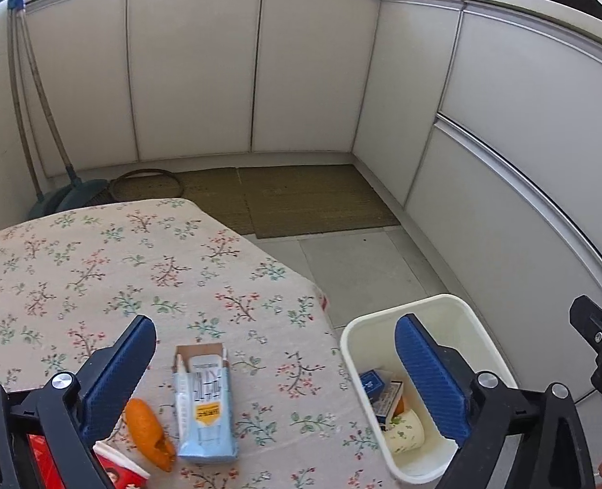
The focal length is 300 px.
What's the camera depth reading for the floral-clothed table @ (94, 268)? about 0.342 meters
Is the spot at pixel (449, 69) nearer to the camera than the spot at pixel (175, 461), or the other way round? the spot at pixel (175, 461)
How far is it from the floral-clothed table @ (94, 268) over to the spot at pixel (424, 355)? about 0.414 meters
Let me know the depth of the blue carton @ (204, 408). about 0.235 meters
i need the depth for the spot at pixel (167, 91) about 0.768 meters
